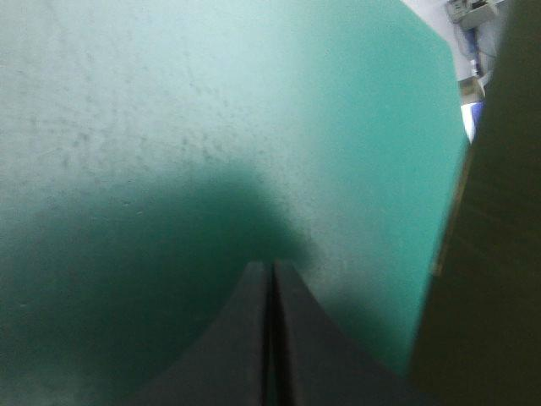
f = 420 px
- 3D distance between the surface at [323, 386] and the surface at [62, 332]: 21.2 cm.
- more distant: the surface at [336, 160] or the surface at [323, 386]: The surface at [336, 160].
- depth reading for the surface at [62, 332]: 23.1 cm.
